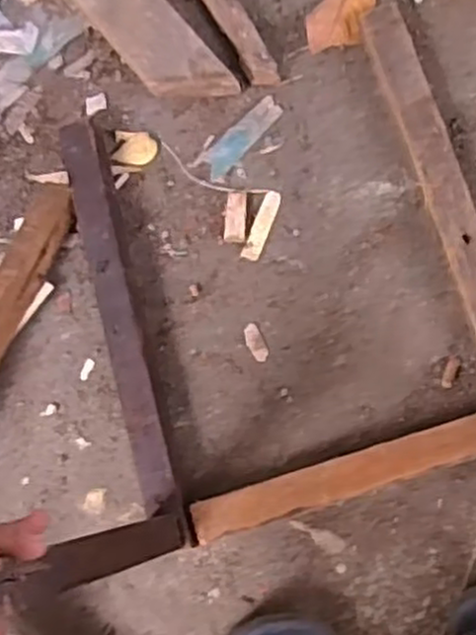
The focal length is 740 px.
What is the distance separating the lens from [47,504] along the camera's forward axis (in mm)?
587

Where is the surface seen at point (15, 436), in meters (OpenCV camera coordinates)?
(-0.180, 0.098, 0.606)

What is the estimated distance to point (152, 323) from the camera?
1.951 ft

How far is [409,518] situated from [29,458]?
0.31 metres

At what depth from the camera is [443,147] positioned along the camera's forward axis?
566mm

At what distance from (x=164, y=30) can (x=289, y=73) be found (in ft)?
0.34

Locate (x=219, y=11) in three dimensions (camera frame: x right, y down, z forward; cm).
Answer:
(-1.4, -25.0, 63.1)

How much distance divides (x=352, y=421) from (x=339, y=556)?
0.339ft

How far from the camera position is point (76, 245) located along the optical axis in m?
0.63

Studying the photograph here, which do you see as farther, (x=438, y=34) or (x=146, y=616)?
(x=438, y=34)

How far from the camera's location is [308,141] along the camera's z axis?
2.014 feet

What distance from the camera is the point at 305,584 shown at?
545 millimetres

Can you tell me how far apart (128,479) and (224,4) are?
39.3 cm

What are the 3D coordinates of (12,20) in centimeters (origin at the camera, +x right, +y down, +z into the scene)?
(-19.1, -25.2, 66.7)

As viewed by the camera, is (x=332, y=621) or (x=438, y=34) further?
(x=438, y=34)

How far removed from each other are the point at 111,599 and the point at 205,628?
0.254 feet

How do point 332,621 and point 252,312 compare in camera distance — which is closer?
point 332,621

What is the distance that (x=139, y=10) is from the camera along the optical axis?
0.61m

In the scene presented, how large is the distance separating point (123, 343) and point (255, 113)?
218mm

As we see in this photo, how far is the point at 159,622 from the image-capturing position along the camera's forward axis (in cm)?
55.5

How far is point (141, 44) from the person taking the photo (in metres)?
0.61
